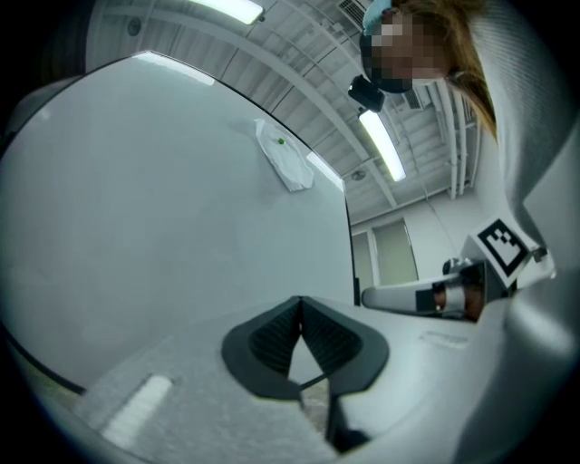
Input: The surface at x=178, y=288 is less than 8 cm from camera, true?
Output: No.
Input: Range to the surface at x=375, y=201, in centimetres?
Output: 247.2
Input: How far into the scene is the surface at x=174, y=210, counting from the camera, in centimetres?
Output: 17.9
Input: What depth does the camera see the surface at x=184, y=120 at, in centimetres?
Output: 21.4
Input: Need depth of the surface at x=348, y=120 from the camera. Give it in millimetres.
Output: 1251
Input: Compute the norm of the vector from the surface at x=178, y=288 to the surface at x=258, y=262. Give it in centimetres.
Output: 14.5
